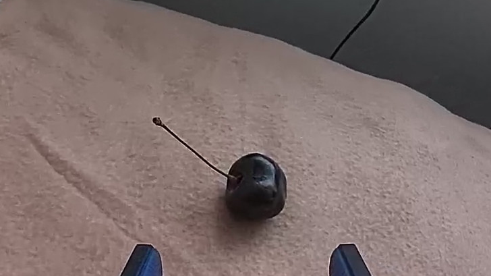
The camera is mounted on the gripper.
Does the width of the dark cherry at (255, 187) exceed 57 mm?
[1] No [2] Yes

1

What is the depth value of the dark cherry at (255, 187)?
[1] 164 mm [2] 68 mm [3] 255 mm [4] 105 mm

1

